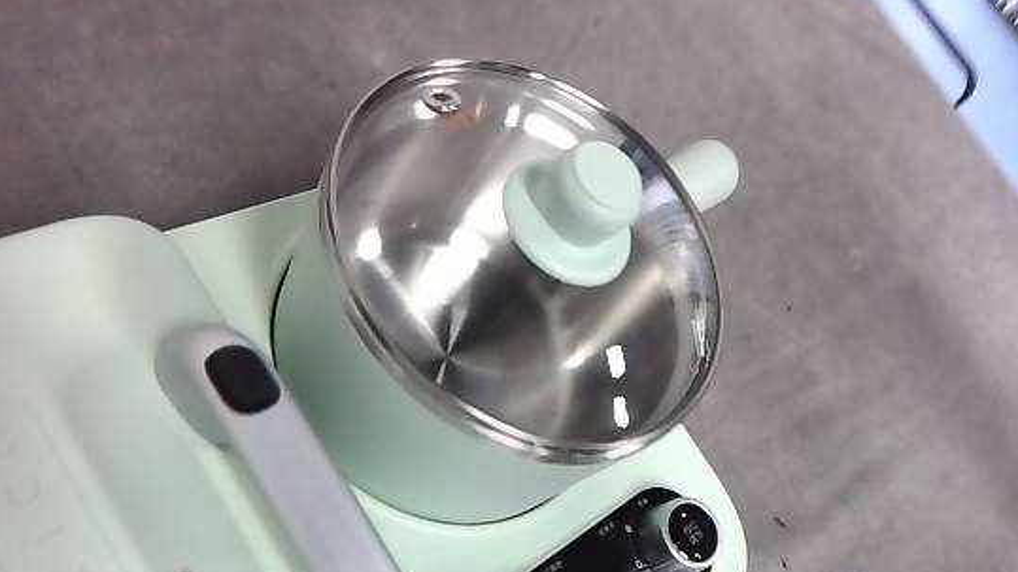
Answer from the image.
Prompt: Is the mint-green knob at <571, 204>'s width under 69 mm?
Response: yep

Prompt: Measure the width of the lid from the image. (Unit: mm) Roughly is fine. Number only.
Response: 154

